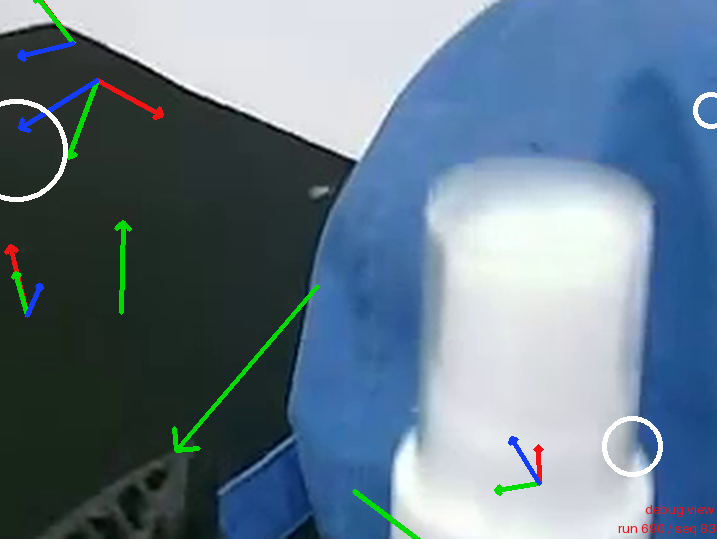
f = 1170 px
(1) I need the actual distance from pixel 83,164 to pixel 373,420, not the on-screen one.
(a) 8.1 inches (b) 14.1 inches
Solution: (a)
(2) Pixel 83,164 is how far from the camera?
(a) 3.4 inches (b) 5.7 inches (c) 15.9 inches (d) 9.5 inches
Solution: (c)
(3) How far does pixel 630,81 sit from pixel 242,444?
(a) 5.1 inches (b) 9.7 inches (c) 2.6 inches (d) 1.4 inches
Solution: (a)
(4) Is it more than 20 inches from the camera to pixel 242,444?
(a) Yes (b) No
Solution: (b)
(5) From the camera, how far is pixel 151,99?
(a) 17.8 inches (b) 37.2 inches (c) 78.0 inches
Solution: (a)
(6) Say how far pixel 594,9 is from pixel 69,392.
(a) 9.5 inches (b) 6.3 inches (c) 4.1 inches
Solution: (b)
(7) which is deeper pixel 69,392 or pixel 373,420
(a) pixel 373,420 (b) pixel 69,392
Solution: (b)
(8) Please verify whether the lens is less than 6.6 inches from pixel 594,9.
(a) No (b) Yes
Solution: (a)
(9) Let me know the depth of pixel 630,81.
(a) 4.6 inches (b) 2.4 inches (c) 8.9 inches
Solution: (c)
